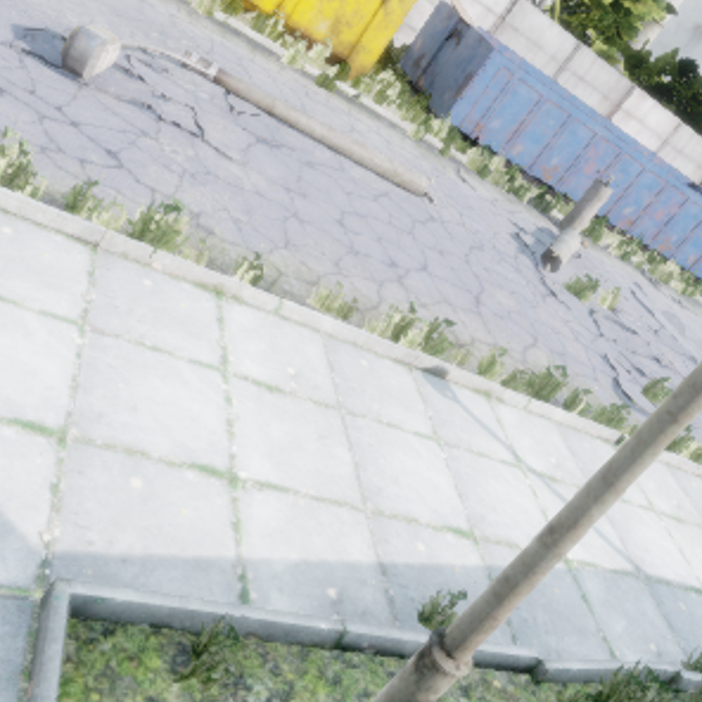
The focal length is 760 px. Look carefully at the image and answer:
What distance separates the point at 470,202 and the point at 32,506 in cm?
1103

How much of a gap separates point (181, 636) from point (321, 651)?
79 centimetres

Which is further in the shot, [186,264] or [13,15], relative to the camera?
[13,15]

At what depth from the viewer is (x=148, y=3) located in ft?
38.6

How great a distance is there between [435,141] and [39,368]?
12.4 metres

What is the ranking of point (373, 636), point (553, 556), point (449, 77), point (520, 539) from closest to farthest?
point (553, 556) < point (373, 636) < point (520, 539) < point (449, 77)

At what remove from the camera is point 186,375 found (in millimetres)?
5459

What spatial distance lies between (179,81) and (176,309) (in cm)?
506

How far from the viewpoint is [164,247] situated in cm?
632

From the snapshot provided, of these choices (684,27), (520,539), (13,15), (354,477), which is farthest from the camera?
(684,27)

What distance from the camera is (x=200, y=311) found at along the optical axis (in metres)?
6.14

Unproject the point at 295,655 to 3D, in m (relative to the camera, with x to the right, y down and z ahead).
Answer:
(-0.24, 1.54, 4.24)

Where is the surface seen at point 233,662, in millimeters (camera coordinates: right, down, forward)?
(-525, 1475, 4022)

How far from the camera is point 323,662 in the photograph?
430cm

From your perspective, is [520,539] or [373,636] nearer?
[373,636]

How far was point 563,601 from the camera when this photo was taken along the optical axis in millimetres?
5881

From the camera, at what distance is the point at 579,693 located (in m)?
5.20

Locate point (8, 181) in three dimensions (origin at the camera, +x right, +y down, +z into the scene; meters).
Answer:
(-2.44, -1.28, 5.82)

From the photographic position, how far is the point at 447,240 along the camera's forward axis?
1117cm

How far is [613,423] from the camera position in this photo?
28.4 ft

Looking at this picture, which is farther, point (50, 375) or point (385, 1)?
point (385, 1)

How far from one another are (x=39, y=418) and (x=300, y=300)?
3068 millimetres

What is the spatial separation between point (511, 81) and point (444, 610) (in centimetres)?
1496
